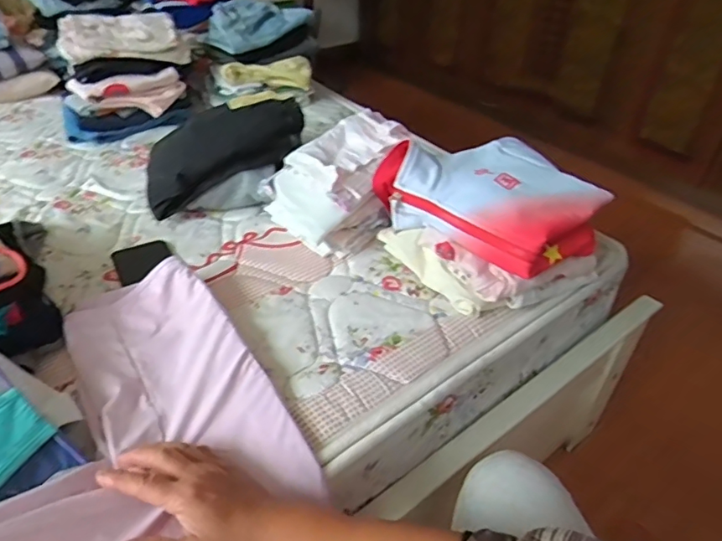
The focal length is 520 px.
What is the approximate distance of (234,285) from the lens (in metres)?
0.718

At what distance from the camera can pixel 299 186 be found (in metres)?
0.771

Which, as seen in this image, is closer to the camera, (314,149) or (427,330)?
(427,330)

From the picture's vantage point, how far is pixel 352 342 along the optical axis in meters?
0.669

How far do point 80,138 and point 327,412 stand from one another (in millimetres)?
817

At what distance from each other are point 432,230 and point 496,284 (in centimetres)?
12.0

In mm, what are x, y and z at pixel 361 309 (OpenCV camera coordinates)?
(0, 53, 716)

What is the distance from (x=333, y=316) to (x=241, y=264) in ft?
0.559

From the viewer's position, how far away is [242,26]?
119.8 centimetres

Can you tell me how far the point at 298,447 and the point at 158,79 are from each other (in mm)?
879

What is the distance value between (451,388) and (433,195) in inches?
10.77

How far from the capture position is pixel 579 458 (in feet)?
3.932

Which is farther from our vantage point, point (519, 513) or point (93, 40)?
point (93, 40)

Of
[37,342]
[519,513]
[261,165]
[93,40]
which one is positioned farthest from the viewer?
[93,40]

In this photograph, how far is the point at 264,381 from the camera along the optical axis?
0.581 m

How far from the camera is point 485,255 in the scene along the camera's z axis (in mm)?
710

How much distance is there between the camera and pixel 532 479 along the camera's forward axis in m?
0.554

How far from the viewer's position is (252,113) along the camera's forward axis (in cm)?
91.1

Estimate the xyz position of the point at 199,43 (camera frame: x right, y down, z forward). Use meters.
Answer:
(-0.394, -0.553, 1.272)

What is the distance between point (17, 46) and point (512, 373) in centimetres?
129.2

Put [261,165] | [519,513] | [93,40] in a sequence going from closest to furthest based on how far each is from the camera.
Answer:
[519,513] → [261,165] → [93,40]

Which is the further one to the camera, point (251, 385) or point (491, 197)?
point (491, 197)

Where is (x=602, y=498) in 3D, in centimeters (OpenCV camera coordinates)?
(54.5, 51.5, 117.7)
